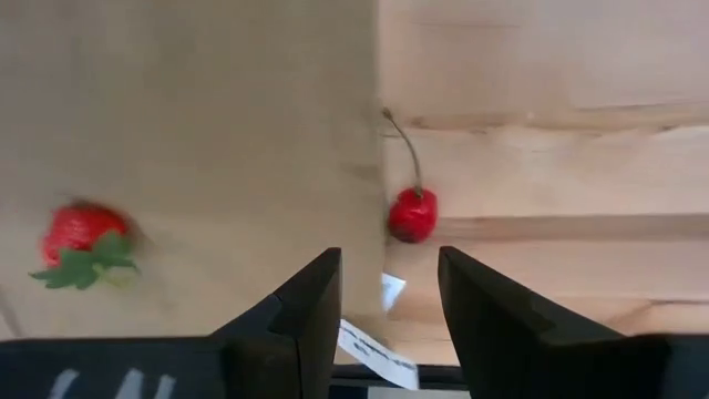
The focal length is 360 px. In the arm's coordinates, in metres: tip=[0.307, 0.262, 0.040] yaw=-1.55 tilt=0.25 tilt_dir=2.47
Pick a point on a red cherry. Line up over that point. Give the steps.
Red cherry: pixel (414, 208)
Spot straight below the gripper: (404, 200)
Error right in the image: about 0.004 m
Error up in the image: about -0.001 m
Image right, in the arm's axes = (cos(yaw), sin(yaw)) = (cos(-1.55), sin(-1.55)) = (0.021, -1.000)
Image up, in the arm's axes = (-sin(yaw), cos(yaw)) = (1.000, 0.021)
Move = error right * image right + error up * image up = 0.004 * (0.021, -1.000) + (-0.001) * (1.000, 0.021) = (-0.001, -0.004) m
Goal = tip + move = (0.307, 0.262) + (-0.001, -0.004) = (0.306, 0.258) m
Distance to move = sqrt((-0.001)^2 + (-0.004)^2) = 0.004 m
Already lined up (within 0.02 m)? 0.004 < 0.02, so yes
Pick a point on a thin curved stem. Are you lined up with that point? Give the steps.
Thin curved stem: pixel (384, 111)
Spot straight below the gripper: (404, 200)
Error right in the image: about -0.010 m
Error up in the image: about 0.031 m
Image right, in the arm's axes = (cos(yaw), sin(yaw)) = (cos(-1.55), sin(-1.55)) = (0.021, -1.000)
Image up, in the arm's axes = (-sin(yaw), cos(yaw)) = (1.000, 0.021)
Move = error right * image right + error up * image up = -0.010 * (0.021, -1.000) + 0.031 * (1.000, 0.021) = (0.031, 0.011) m
Goal = tip + move = (0.307, 0.262) + (0.031, 0.011) = (0.338, 0.273) m
Distance to move = sqrt(0.031^2 + 0.011^2) = 0.033 m
Lined up (within 0.02 m)? 0.033 >= 0.02, so no
